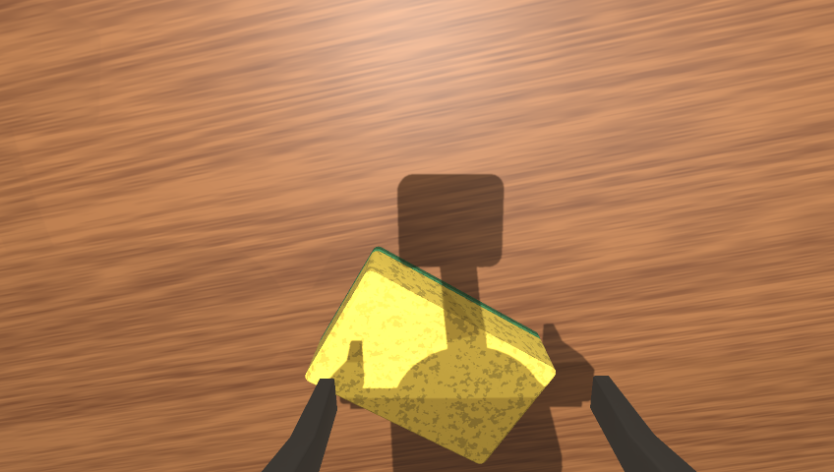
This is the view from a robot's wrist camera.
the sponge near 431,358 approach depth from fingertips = 6.0 cm
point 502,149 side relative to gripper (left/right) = right
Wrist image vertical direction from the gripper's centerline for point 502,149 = up
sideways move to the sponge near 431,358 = left: 1.0 cm
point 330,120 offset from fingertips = left: 6.0 cm, up: 8.6 cm, forward: 9.6 cm
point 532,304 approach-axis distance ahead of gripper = 9.8 cm
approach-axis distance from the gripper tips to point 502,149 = 9.7 cm
